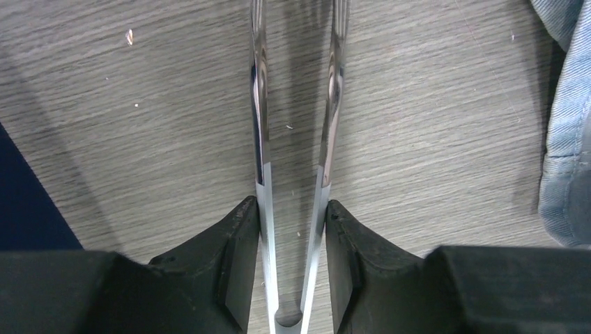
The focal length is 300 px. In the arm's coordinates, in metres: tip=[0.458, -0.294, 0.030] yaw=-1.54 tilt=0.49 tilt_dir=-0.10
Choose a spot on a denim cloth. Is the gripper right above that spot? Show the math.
Denim cloth: pixel (565, 14)
Going straight down, the gripper lands at: (289, 195)
Offset right in the picture ≈ 0.108 m
Offset up in the picture ≈ 0.084 m
Picture right, in the arm's axes = (cos(yaw), sin(yaw)) = (cos(-1.54), sin(-1.54)) = (0.031, -1.000)
Picture up, in the arm's axes = (-sin(yaw), cos(yaw)) = (1.000, 0.031)
Move = offset right * picture right + offset up * picture up = 0.108 * (0.031, -1.000) + 0.084 * (1.000, 0.031) = (0.087, -0.105) m
Goal = tip + move = (0.458, -0.294) + (0.087, -0.105) = (0.545, -0.399) m
Distance to move = sqrt(0.087^2 + (-0.105)^2) = 0.136 m
Lined up (within 0.02 m)? 0.136 >= 0.02, so no
